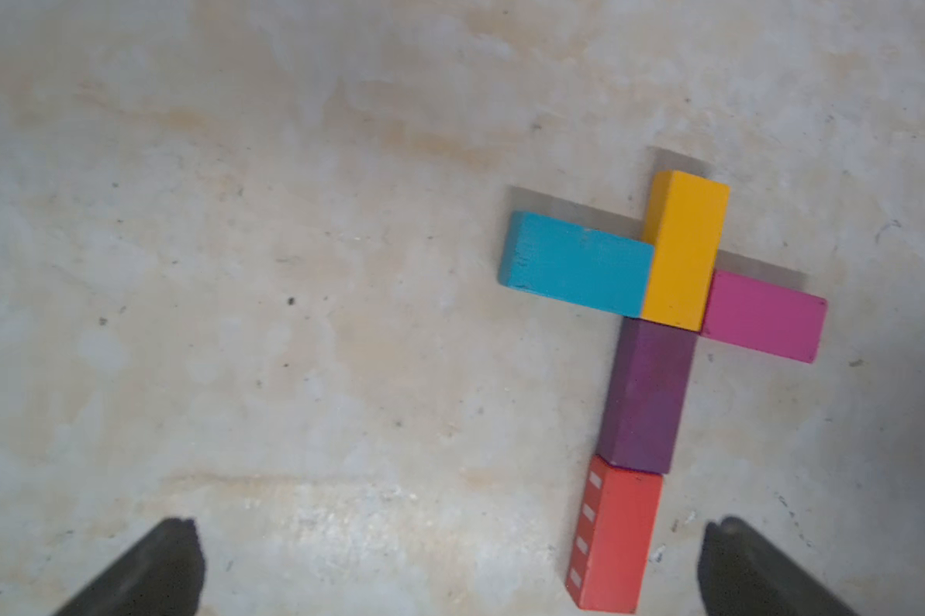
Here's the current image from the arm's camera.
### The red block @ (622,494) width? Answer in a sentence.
The red block @ (622,494) measures 0.031 meters across.

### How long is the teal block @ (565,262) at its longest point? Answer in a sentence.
The physical length of the teal block @ (565,262) comes to roughly 0.062 meters.

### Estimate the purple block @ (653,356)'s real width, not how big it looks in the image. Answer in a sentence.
To fit around the purple block @ (653,356), the fingers should spread 0.032 meters.

